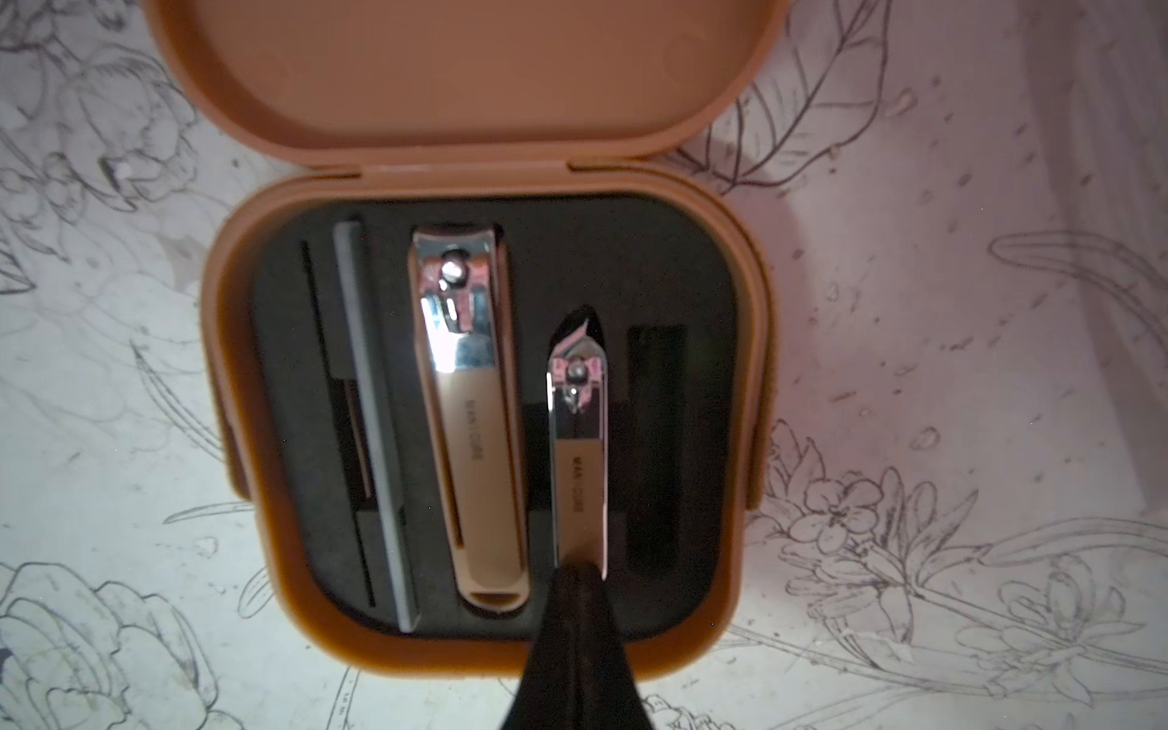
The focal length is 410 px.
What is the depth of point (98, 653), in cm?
12.7
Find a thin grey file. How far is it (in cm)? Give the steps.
Position in the image: (373, 411)
Edge pixels: (345, 220), (410, 631)
Span in the image = √((410 - 345)² + (631 - 220)²) = 416 px
Real span ≈ 8.8 cm
Depth = focal length × real span / span in the image = 410 × 8.8 / 416 = 8.7 cm
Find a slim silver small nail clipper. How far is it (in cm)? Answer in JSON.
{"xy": [579, 455], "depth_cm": 8.6}
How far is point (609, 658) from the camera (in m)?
0.068
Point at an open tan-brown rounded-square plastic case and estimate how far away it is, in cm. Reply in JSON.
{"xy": [493, 639], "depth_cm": 10.2}
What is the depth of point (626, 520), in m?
0.095
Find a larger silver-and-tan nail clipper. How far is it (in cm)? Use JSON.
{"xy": [468, 411], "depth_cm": 8.3}
